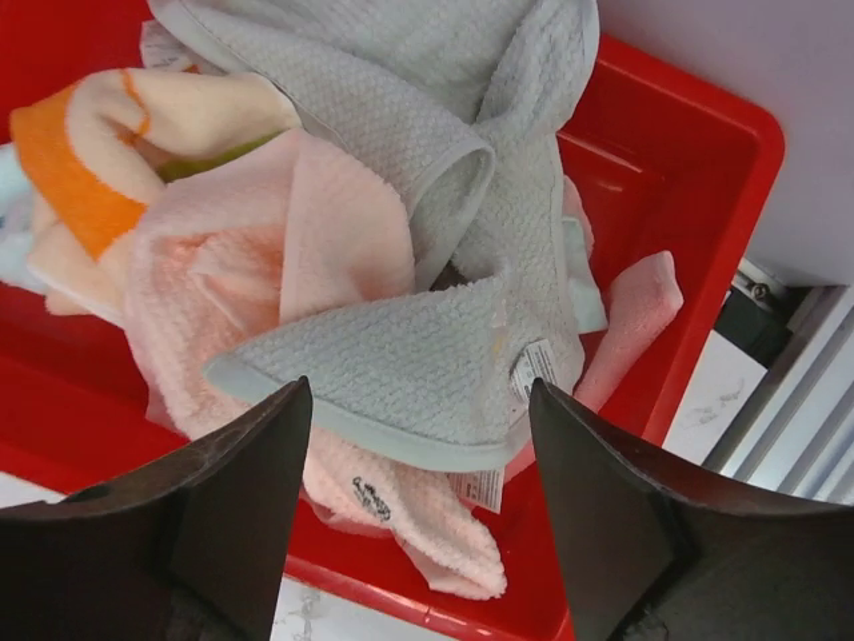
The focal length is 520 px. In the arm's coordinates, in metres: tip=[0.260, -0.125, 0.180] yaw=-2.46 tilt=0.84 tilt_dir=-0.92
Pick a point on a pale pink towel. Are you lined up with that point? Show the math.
Pale pink towel: at (291, 233)
Spot straight below the gripper: (414, 370)
Error right in the image ≈ -0.048 m
Error up in the image ≈ 0.054 m
Image right, in the arm's axes = (cos(yaw), sin(yaw)) = (cos(-2.46), sin(-2.46)) = (-0.777, -0.630)
Image up, in the arm's axes = (-sin(yaw), cos(yaw)) = (0.630, -0.777)
Move = error right × image right + error up × image up = -0.048 × (-0.777, -0.630) + 0.054 × (0.630, -0.777) = (0.071, -0.012) m
Goal = tip + move = (0.260, -0.125) + (0.071, -0.012) = (0.331, -0.137) m
Distance to move = √(0.071² + (-0.012)²) = 0.072 m
Lined up (within 0.02 m)? 0.072 ≥ 0.02, so no
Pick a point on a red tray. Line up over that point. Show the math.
Red tray: at (671, 159)
Spot straight below the gripper: (414, 370)
Error right in the image ≈ 0.147 m
Error up in the image ≈ 0.108 m
Image right, in the arm's axes = (cos(yaw), sin(yaw)) = (cos(-2.46), sin(-2.46)) = (-0.777, -0.630)
Image up, in the arm's axes = (-sin(yaw), cos(yaw)) = (0.630, -0.777)
Move = error right × image right + error up × image up = 0.147 × (-0.777, -0.630) + 0.108 × (0.630, -0.777) = (-0.046, -0.177) m
Goal = tip + move = (0.260, -0.125) + (-0.046, -0.177) = (0.214, -0.302) m
Distance to move = √((-0.046)² + (-0.177)²) = 0.183 m
Lined up to begin with (within 0.02 m)? 0.183 ≥ 0.02, so no
